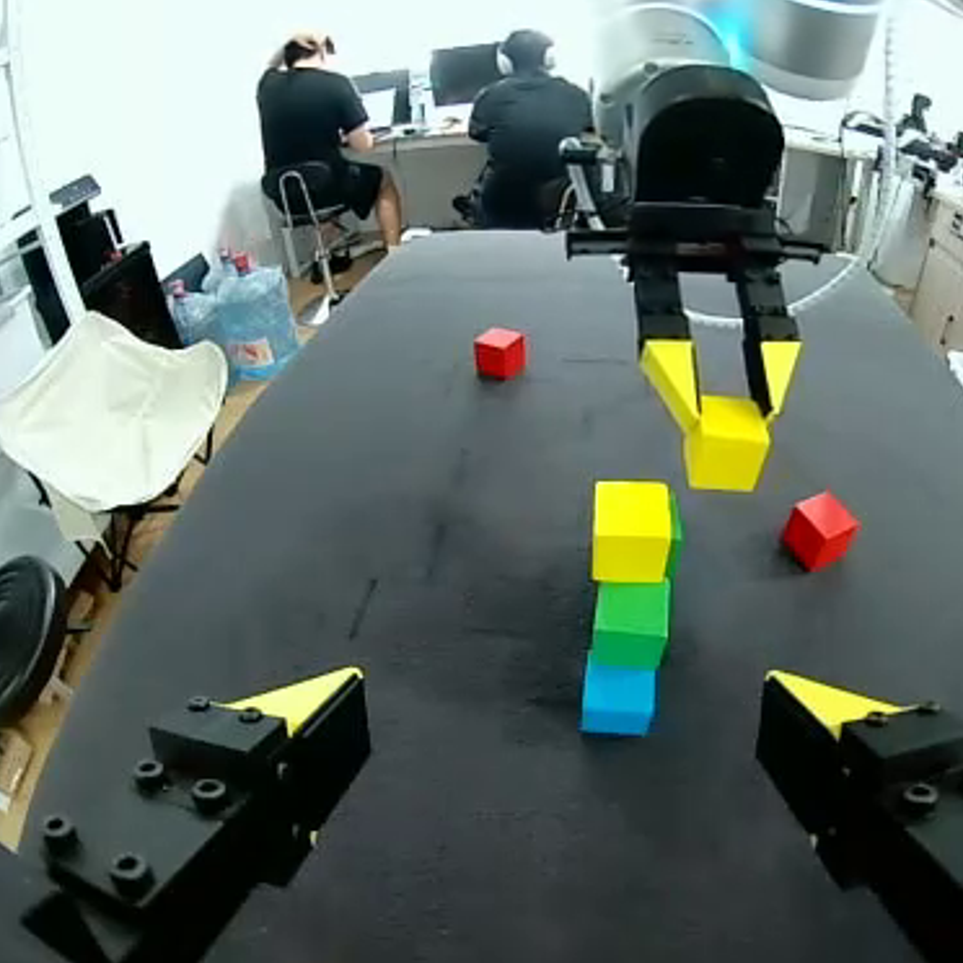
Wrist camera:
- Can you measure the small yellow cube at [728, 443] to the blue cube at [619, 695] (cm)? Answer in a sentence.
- Measured point to point, the small yellow cube at [728, 443] and the blue cube at [619, 695] are 11.6 cm apart.
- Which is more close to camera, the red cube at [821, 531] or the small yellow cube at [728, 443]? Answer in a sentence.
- Between the small yellow cube at [728, 443] and the red cube at [821, 531], the nearer to the camera turns out to be the small yellow cube.
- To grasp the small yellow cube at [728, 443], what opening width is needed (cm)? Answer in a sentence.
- The width of the small yellow cube at [728, 443] is 3.6 cm.
